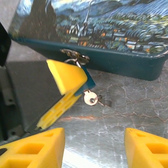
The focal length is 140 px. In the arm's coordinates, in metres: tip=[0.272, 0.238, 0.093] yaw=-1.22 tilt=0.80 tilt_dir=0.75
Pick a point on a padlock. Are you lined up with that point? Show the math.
Padlock: at (89, 83)
Going straight down, the gripper lands at: (118, 128)
Offset right in the picture ≈ -0.018 m
Offset up in the picture ≈ 0.047 m
Picture right, in the arm's axes = (cos(yaw), sin(yaw)) = (cos(-1.22), sin(-1.22)) = (0.344, -0.939)
Picture up, in the arm's axes = (-sin(yaw), cos(yaw)) = (0.939, 0.344)
Move = offset right × picture right + offset up × picture up = -0.018 × (0.344, -0.939) + 0.047 × (0.939, 0.344) = (0.038, 0.033) m
New position = tip + move = (0.272, 0.238) + (0.038, 0.033) = (0.310, 0.271) m
Distance to move = √(0.038² + 0.033²) = 0.050 m
Lined up (within 0.02 m)? 0.050 ≥ 0.02, so no
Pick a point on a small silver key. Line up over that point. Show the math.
Small silver key: at (90, 97)
Going straight down, the gripper lands at: (118, 128)
Offset right in the picture ≈ -0.019 m
Offset up in the picture ≈ 0.033 m
Picture right, in the arm's axes = (cos(yaw), sin(yaw)) = (cos(-1.22), sin(-1.22)) = (0.344, -0.939)
Picture up, in the arm's axes = (-sin(yaw), cos(yaw)) = (0.939, 0.344)
Move = offset right × picture right + offset up × picture up = -0.019 × (0.344, -0.939) + 0.033 × (0.939, 0.344) = (0.024, 0.029) m
New position = tip + move = (0.272, 0.238) + (0.024, 0.029) = (0.296, 0.267) m
Distance to move = √(0.024² + 0.029²) = 0.038 m
Lined up to begin with (within 0.02 m)? 0.038 ≥ 0.02, so no
